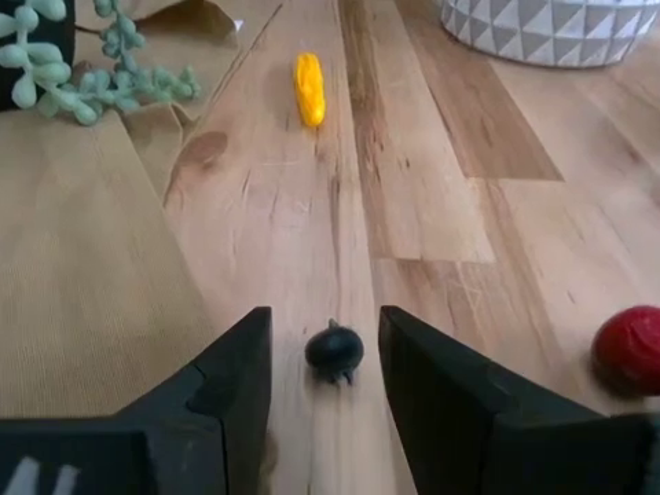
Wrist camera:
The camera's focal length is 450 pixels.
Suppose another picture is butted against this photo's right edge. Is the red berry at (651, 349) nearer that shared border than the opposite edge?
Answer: yes
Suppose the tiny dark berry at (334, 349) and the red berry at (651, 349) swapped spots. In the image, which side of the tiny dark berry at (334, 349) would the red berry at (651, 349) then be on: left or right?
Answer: left
